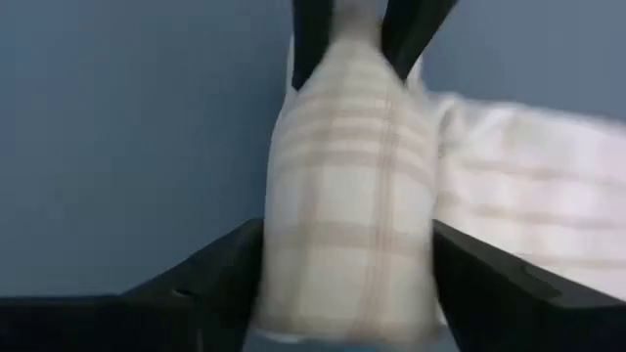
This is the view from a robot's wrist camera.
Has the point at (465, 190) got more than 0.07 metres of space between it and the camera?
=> Yep
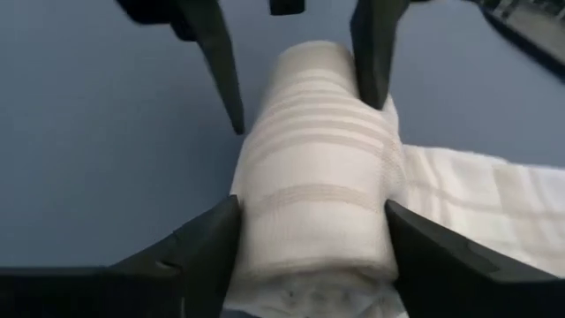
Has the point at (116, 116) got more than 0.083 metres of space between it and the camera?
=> Yep
